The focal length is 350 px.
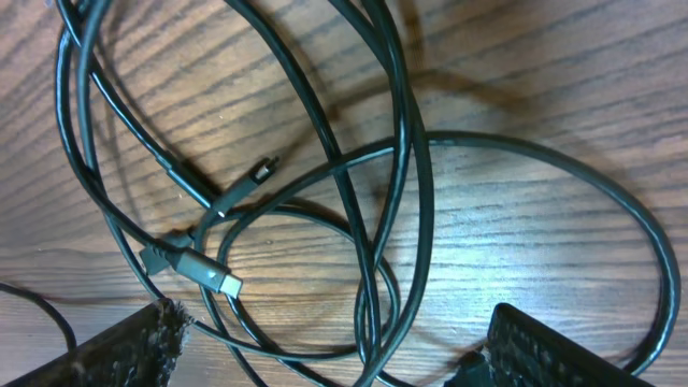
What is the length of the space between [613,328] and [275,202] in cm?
14.3

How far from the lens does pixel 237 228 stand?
0.520ft

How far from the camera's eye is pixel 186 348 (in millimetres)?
234

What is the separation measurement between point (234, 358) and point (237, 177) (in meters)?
0.137

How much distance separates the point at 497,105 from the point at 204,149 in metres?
0.113

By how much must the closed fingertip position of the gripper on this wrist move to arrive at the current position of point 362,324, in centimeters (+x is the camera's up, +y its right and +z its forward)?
(-2.9, 1.1, 7.3)

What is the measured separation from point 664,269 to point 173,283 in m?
0.224

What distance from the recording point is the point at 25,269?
241 millimetres

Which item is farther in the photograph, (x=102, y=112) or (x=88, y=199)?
(x=88, y=199)

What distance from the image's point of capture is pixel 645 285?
123 millimetres

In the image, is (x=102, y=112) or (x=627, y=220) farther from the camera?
(x=102, y=112)

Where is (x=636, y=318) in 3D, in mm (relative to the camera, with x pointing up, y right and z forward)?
(-48, 112, 131)

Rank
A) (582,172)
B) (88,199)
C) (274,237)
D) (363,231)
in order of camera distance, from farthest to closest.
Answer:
(88,199)
(274,237)
(363,231)
(582,172)

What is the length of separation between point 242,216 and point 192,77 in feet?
0.199

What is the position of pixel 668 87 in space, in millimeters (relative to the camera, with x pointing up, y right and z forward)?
(28, 89, 94)

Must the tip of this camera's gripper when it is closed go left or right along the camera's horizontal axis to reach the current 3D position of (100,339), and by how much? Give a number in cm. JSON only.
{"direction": "left", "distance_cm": 4.8}

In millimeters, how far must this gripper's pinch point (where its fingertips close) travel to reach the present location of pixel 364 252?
46

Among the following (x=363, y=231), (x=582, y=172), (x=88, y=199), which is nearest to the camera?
(x=582, y=172)

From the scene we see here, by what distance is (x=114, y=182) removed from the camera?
0.567ft

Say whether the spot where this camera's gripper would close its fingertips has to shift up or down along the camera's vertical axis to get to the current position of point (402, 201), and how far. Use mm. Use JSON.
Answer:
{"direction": "up", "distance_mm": 31}

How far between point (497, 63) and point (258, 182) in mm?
96

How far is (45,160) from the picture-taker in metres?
0.179

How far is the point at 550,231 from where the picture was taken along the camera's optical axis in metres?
0.123

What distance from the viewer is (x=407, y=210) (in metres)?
0.135

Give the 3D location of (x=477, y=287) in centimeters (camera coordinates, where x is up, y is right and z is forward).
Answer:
(-3.9, 5.6, 14.3)

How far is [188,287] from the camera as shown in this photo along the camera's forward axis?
19.8cm

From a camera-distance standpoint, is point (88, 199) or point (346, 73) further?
point (88, 199)
